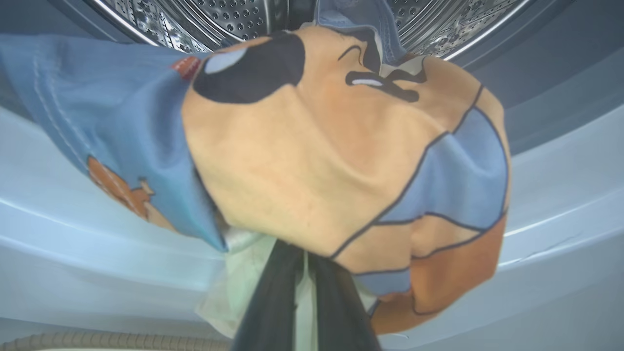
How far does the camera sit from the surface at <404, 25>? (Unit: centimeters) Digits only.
34.1

